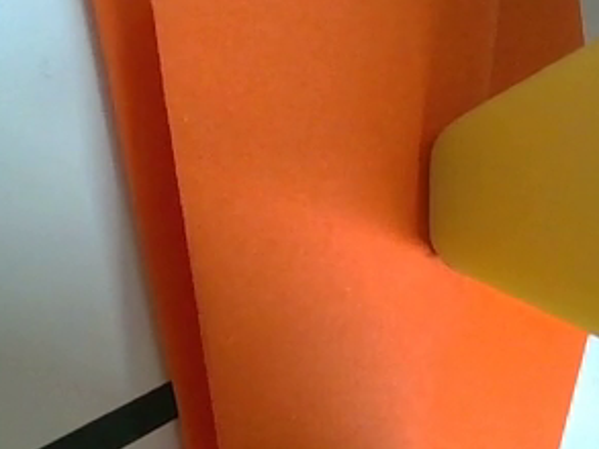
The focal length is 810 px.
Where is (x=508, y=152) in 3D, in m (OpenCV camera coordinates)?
(0.021, -0.007, 0.080)

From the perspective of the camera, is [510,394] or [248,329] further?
[510,394]

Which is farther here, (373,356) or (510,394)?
(510,394)

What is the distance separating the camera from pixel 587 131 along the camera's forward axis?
69 millimetres

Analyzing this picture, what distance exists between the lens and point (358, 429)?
0.325 ft

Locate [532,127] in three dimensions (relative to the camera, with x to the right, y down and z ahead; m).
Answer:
(0.022, -0.009, 0.077)

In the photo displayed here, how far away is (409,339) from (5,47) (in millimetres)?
58

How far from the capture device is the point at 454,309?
0.367 feet

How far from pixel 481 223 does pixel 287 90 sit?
0.084 ft

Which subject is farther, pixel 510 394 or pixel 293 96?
pixel 510 394

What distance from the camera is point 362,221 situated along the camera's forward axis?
0.098m

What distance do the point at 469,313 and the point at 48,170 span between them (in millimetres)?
61

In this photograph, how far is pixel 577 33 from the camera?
0.140 m

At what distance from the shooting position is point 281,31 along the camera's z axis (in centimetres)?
9.0

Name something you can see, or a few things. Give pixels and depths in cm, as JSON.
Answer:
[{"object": "paper", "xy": [348, 303], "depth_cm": 9.8}]

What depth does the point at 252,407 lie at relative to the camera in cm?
9.0

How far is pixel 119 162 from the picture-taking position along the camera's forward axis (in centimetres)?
8.5
